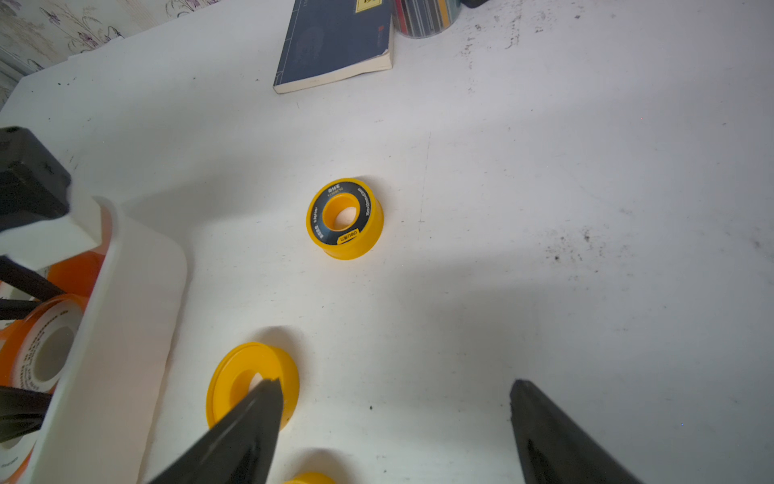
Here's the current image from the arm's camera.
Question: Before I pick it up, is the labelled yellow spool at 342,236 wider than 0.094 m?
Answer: No

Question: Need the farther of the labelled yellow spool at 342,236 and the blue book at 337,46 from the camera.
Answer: The blue book

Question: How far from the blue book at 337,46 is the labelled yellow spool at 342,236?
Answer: 20.9 cm

